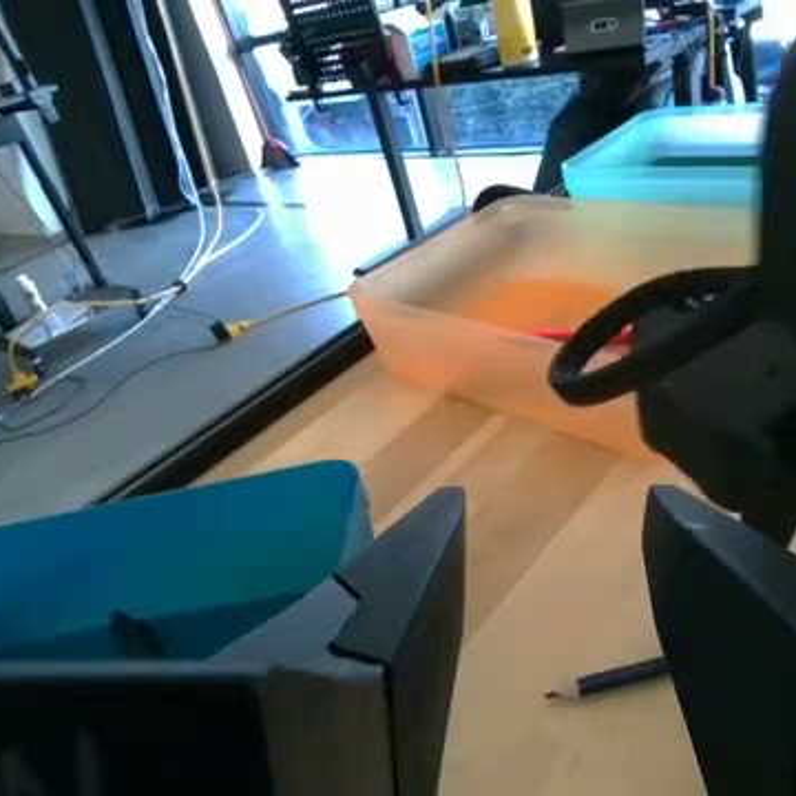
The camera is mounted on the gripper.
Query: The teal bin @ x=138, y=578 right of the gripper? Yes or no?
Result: No
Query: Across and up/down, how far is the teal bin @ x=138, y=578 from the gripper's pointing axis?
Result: You'd move 0.184 metres left and 0.146 metres down.
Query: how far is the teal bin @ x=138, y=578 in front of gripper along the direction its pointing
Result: Something like 0.206 metres.
